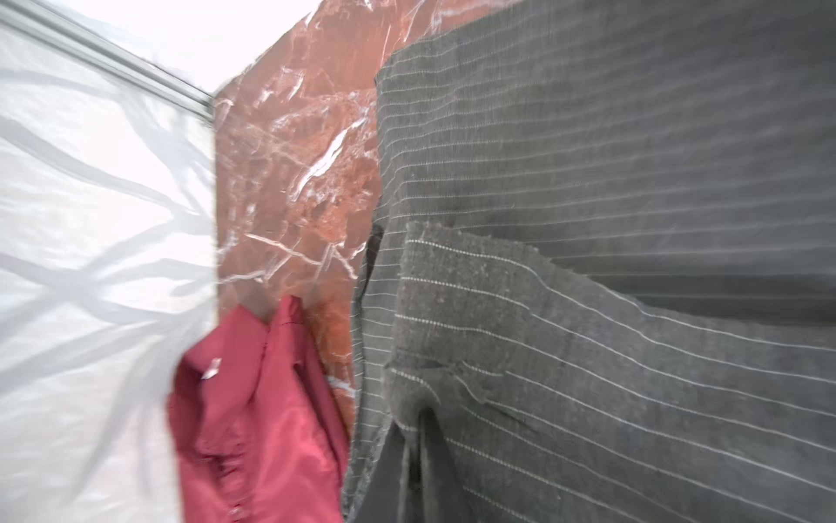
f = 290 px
Lining up with the striped shirt @ x=588, y=181 — what's the left/right and up/down move for the gripper? In cm, please. Round it. Positive means right and up. 9, 5
Project the fingertip-to-striped shirt @ x=588, y=181 vector onto the approach axis: how long is it? In cm, please. Round it. 10
